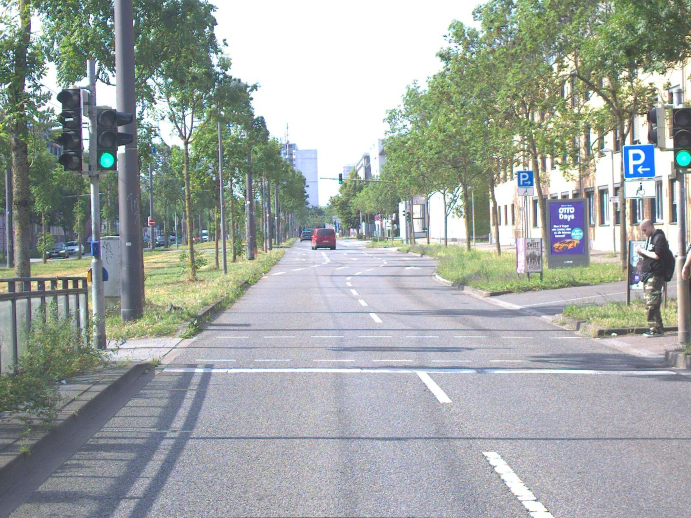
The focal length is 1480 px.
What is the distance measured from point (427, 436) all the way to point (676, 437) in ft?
6.29

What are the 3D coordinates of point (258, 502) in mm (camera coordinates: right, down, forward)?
(-507, 1402, 8559)

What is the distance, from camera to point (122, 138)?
63.0 ft

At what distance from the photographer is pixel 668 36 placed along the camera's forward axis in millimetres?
27293

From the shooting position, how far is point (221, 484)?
9.20 meters

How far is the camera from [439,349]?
1976cm

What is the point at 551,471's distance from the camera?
32.2 ft

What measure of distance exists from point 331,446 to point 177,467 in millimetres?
1436

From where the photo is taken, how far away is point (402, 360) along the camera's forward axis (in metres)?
18.2

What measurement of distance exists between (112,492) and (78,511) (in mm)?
642

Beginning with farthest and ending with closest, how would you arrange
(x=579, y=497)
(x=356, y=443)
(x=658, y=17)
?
(x=658, y=17) → (x=356, y=443) → (x=579, y=497)

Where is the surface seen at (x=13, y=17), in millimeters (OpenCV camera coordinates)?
(-3752, -2710, 16643)

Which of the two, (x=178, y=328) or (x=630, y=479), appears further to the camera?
(x=178, y=328)

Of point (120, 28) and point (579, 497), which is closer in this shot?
point (579, 497)

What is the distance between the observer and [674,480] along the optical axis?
9466 mm

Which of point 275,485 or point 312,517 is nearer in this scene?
point 312,517

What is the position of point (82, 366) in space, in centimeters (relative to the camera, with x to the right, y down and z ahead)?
(-255, 104, 1429)

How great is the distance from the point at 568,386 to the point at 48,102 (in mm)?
6515

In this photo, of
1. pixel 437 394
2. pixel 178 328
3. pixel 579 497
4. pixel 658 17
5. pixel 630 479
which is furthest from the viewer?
pixel 658 17

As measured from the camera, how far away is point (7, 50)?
1633 centimetres

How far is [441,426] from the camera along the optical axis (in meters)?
11.9

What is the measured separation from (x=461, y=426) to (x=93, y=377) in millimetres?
4491

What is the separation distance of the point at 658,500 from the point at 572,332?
14.9 meters
